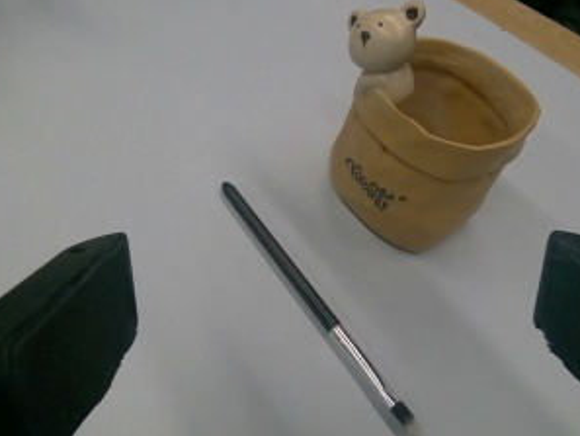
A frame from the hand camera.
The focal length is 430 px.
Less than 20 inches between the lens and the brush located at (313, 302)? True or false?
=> True
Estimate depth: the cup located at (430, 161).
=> About 6.8 inches.
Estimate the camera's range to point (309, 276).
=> It's 8.4 inches away.
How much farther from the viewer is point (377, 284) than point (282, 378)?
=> Point (377, 284) is 1.2 inches farther back.
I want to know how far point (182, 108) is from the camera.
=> Close to 11.1 inches.
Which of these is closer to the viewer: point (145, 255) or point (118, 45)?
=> Point (145, 255) is closest.
